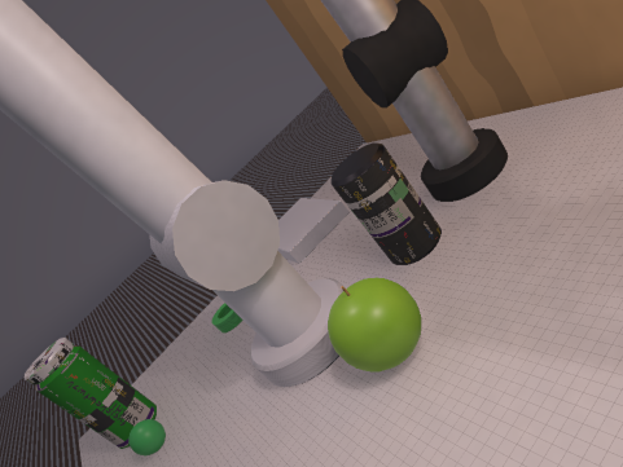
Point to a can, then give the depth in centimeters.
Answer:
(386, 205), 48.3 centimeters

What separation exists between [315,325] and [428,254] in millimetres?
142

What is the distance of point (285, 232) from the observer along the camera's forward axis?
78.0 centimetres

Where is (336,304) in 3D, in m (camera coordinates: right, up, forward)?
(0.021, -0.060, 0.407)

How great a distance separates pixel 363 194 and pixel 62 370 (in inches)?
15.72

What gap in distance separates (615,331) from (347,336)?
0.186 m

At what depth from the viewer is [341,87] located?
904 mm

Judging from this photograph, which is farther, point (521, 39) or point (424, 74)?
point (521, 39)

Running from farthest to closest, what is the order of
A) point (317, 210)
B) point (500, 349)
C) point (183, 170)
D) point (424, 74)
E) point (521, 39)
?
point (317, 210), point (521, 39), point (424, 74), point (183, 170), point (500, 349)

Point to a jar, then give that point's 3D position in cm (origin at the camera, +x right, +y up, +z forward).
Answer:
[90, 391], at (-26.1, -18.7, 58.1)

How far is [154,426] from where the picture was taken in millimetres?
556

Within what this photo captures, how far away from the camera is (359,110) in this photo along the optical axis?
91.7cm

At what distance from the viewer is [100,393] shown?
0.587 m

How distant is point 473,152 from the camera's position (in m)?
0.546

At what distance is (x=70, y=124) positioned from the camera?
38.7cm

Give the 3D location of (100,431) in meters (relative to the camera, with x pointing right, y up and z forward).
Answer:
(-0.258, -0.243, 0.598)

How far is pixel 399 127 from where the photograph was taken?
34.19 inches

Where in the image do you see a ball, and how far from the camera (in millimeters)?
(147,437), 545 millimeters

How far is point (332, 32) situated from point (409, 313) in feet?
1.903
